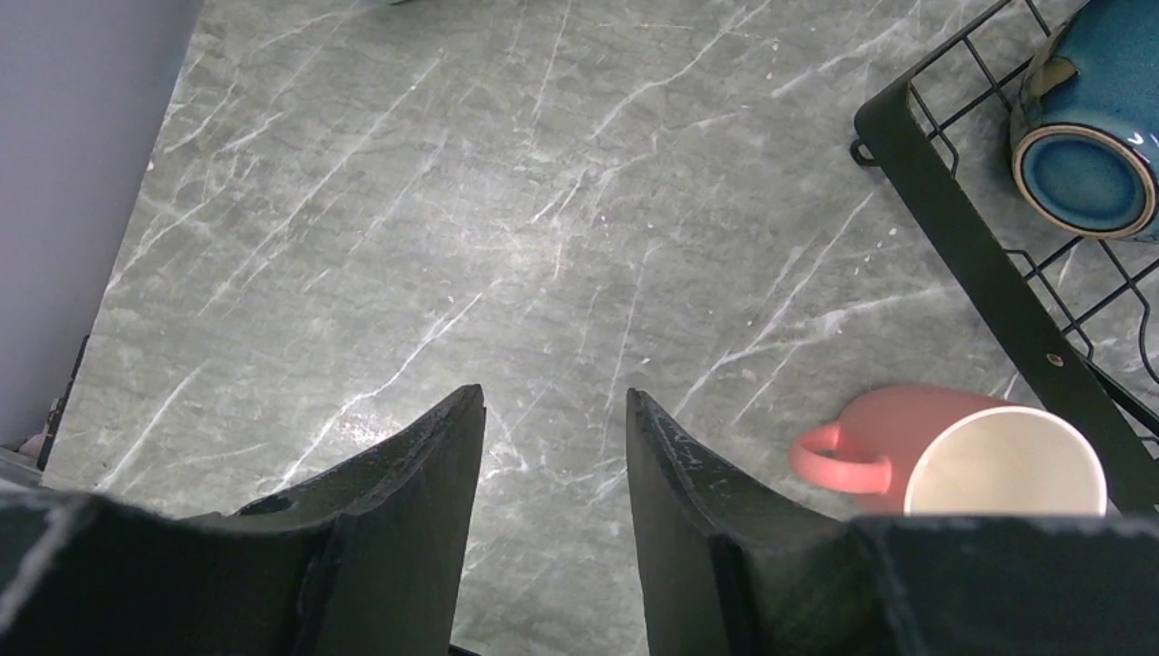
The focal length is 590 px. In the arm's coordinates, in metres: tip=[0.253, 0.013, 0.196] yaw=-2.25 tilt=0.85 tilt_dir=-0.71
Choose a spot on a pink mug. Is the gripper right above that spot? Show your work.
Pink mug: pixel (951, 463)
Spot straight below the gripper: (558, 351)
Gap right in the picture: about 0.214 m
Gap up in the picture: about -0.058 m
Picture right, in the arm's axes = (cos(yaw), sin(yaw)) = (cos(-2.25), sin(-2.25)) = (-0.628, -0.778)
Picture up, in the arm's axes = (-sin(yaw), cos(yaw)) = (0.778, -0.628)
Move = gap right * picture right + gap up * picture up = 0.214 * (-0.628, -0.778) + (-0.058) * (0.778, -0.628) = (-0.180, -0.130) m
New position = tip + move = (0.253, 0.013) + (-0.180, -0.130) = (0.073, -0.117) m
Length of the move = sqrt((-0.180)^2 + (-0.130)^2) = 0.222 m
Lined up (within 0.02 m)? 0.222 >= 0.02, so no
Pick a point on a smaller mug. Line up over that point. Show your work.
Smaller mug: pixel (1084, 116)
Spot straight below the gripper: (558, 351)
Gap right in the picture: about 0.214 m
Gap up in the picture: about 0.104 m
Picture right, in the arm's axes = (cos(yaw), sin(yaw)) = (cos(-2.25), sin(-2.25)) = (-0.628, -0.778)
Picture up, in the arm's axes = (-sin(yaw), cos(yaw)) = (0.778, -0.628)
Move = gap right * picture right + gap up * picture up = 0.214 * (-0.628, -0.778) + 0.104 * (0.778, -0.628) = (-0.053, -0.232) m
New position = tip + move = (0.253, 0.013) + (-0.053, -0.232) = (0.200, -0.219) m
Length of the move = sqrt((-0.053)^2 + (-0.232)^2) = 0.238 m
Already lined up (within 0.02 m)? 0.238 >= 0.02, so no
